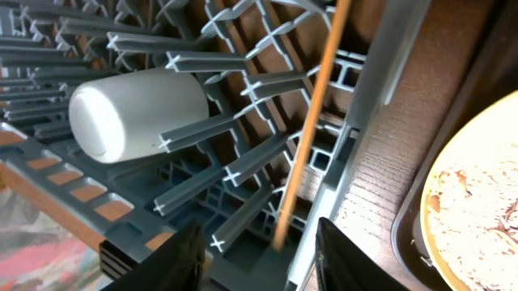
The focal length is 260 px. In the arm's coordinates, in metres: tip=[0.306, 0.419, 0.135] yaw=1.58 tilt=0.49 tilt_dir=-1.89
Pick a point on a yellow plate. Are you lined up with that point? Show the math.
Yellow plate: at (488, 134)
Where the gripper would land: (330, 151)
Error right in the picture: about 0.094 m
Error up in the picture: about 0.023 m
Picture right, in the arm's axes = (cos(yaw), sin(yaw)) = (cos(1.58), sin(1.58)) = (-0.009, 1.000)
Picture up, in the arm's axes = (-sin(yaw), cos(yaw)) = (-1.000, -0.009)
Move = error right * picture right + error up * picture up = 0.094 * (-0.009, 1.000) + 0.023 * (-1.000, -0.009) = (-0.024, 0.094) m
New position = tip + move = (0.306, 0.419) + (-0.024, 0.094) = (0.282, 0.513) m
Length of the move = sqrt((-0.024)^2 + 0.094^2) = 0.097 m
Lined up (within 0.02 m)? 0.097 >= 0.02, so no
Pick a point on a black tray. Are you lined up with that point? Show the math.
Black tray: at (491, 78)
Where the gripper would land: (330, 151)
Error right in the picture: about 0.090 m
Error up in the picture: about 0.056 m
Picture right, in the arm's axes = (cos(yaw), sin(yaw)) = (cos(1.58), sin(1.58)) = (-0.009, 1.000)
Picture up, in the arm's axes = (-sin(yaw), cos(yaw)) = (-1.000, -0.009)
Move = error right * picture right + error up * picture up = 0.090 * (-0.009, 1.000) + 0.056 * (-1.000, -0.009) = (-0.057, 0.089) m
New position = tip + move = (0.306, 0.419) + (-0.057, 0.089) = (0.249, 0.508) m
Length of the move = sqrt((-0.057)^2 + 0.089^2) = 0.106 m
Lined up (within 0.02 m)? 0.106 >= 0.02, so no
